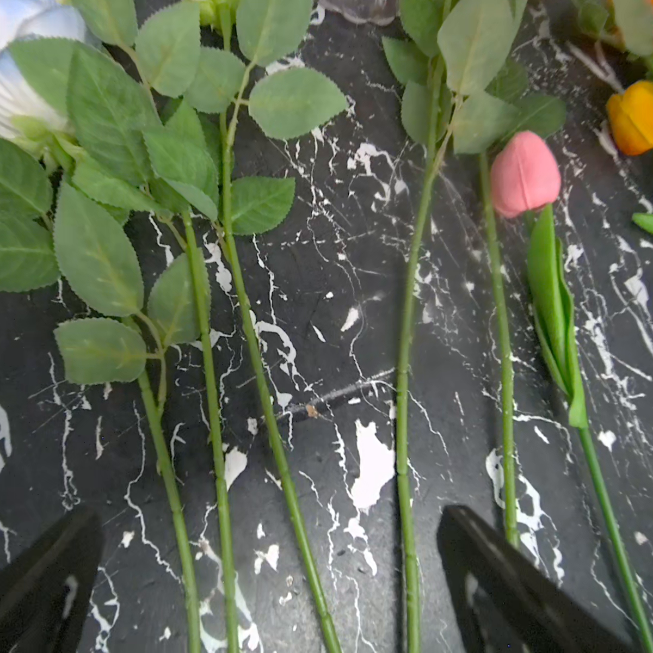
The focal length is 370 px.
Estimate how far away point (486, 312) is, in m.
0.224
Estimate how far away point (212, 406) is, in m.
0.184
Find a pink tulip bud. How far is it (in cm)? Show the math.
Location: (526, 173)
Edges: (509, 141), (534, 209)
Span in the image = √((534 − 509)² + (209 − 141)²) = 72 px
Actual span ≈ 4.1 cm
Depth = focal length × actual span / span in the image = 370 × 4.1 / 72 = 21.1 cm
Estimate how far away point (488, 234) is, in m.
0.225
